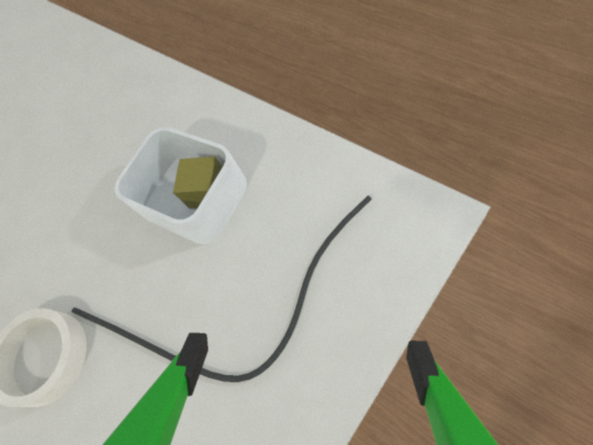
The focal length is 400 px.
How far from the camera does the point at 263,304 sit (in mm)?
398

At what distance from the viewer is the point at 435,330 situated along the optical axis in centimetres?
95.1

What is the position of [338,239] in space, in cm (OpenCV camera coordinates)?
(4.2, 1.7, 41.0)

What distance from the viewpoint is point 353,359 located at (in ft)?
1.181

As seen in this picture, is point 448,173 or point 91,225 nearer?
point 91,225

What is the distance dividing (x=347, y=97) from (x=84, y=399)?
1121 millimetres

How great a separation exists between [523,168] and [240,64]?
985mm

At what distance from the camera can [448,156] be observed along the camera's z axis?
1.127m

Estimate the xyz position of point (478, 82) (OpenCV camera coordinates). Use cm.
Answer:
(54.5, -41.9, 120.6)

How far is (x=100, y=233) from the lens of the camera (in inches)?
18.66

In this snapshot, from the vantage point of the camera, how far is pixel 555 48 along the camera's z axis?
3.936 ft

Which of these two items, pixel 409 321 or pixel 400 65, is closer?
pixel 409 321

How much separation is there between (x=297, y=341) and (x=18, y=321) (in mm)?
295

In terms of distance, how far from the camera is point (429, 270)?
37.8cm

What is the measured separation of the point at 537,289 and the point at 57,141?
1012 millimetres

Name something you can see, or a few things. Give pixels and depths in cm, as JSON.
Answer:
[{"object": "cube", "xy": [195, 179], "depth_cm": 42.2}, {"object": "bin", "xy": [159, 179], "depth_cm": 48.1}]

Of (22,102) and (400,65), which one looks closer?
(22,102)

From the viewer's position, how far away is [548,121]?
1.109m
